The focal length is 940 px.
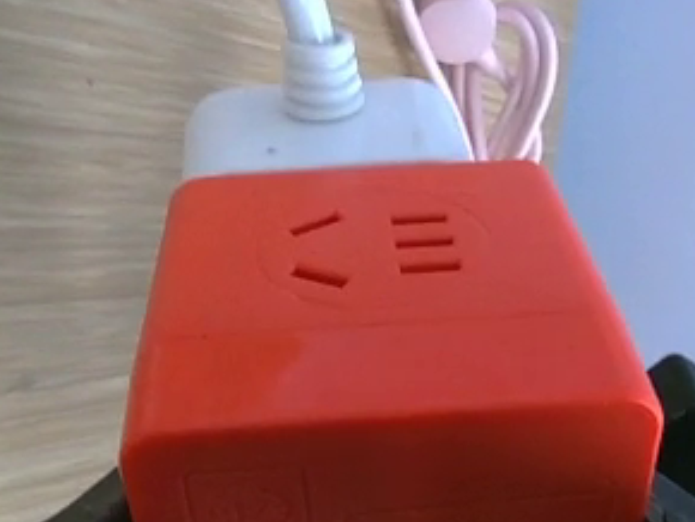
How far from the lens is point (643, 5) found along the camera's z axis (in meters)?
0.62

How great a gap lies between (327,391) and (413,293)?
0.02 meters

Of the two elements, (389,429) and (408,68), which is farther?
(408,68)

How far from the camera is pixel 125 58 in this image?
317 millimetres

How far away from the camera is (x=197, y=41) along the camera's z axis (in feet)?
1.12

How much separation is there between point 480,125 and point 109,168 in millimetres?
209

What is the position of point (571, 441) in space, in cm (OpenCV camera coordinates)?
(2.4, 2.0, 9.9)

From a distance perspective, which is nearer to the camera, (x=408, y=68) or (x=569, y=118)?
(x=408, y=68)

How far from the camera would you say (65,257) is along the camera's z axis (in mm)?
309

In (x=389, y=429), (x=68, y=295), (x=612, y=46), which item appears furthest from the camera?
(x=612, y=46)

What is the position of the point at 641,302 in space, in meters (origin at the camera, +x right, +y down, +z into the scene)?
(0.199, 0.028, 0.626)

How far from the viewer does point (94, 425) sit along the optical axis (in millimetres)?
327

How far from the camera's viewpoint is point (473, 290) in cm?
11.3

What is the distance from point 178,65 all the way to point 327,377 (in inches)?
9.96

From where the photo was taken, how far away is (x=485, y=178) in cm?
13.6

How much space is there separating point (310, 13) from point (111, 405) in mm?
208

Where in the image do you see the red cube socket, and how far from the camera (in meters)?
[379,463], 0.099 meters

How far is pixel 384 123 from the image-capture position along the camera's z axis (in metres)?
0.17
